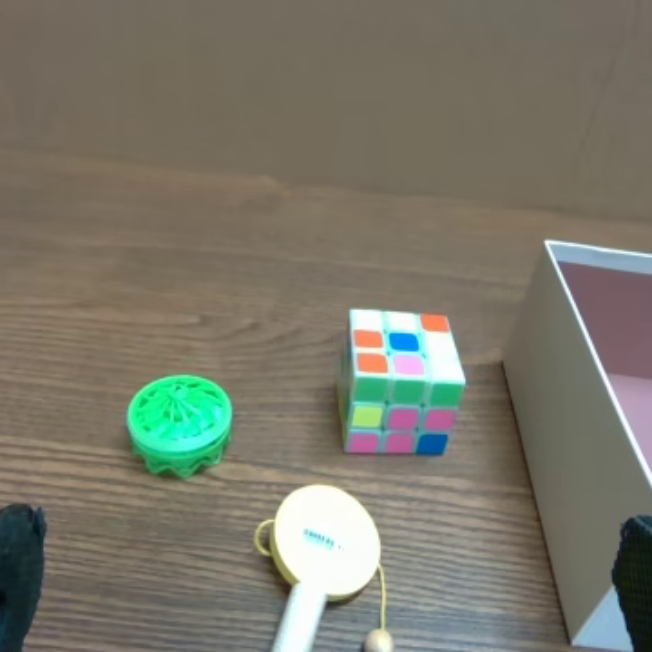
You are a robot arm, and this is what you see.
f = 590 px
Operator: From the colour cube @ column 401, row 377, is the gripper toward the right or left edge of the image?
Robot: left
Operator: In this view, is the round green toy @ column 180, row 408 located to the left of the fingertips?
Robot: yep
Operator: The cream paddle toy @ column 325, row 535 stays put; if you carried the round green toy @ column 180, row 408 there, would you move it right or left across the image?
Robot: right
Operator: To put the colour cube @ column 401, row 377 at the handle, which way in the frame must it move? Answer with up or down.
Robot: down
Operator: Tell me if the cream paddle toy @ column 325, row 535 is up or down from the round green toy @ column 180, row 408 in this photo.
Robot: down
